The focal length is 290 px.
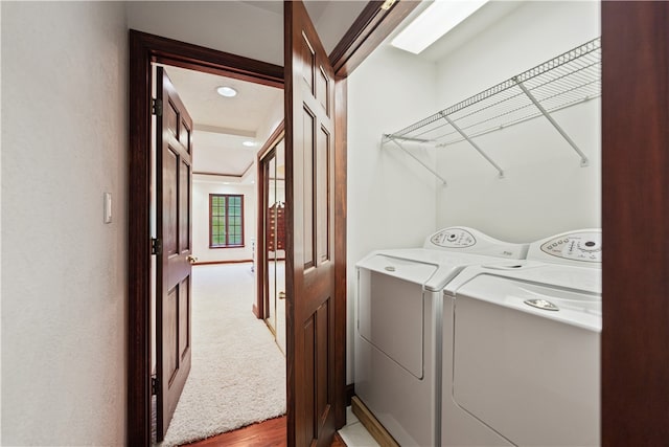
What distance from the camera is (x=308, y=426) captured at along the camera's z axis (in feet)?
3.99

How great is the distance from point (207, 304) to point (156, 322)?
3.04 meters

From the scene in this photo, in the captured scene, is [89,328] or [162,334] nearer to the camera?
[89,328]

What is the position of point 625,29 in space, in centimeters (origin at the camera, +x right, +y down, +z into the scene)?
(36, -24, 35)

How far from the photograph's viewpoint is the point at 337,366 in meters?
1.67

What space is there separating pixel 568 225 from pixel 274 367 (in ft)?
7.64

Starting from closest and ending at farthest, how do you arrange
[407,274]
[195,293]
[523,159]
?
[407,274] < [523,159] < [195,293]

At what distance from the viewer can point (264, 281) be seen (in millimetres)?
3580

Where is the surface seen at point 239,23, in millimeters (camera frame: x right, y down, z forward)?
(-544, -1149, 1646)

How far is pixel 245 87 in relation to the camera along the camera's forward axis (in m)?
2.68

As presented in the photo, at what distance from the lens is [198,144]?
4.92 meters

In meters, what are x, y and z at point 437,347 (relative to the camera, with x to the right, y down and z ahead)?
(0.45, 0.54, 1.25)

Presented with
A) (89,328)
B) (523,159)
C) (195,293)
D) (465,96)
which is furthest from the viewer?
(195,293)

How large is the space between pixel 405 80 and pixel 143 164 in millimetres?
1811

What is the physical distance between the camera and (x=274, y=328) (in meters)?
3.14

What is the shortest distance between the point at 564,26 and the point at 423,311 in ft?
5.46

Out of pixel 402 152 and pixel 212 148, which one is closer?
pixel 402 152

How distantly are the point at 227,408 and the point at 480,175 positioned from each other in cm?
232

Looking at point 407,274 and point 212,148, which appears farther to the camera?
point 212,148

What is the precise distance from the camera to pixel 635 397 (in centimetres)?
35

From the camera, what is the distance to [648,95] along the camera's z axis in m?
0.34

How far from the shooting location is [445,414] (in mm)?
1195

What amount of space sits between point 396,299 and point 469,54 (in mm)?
1779
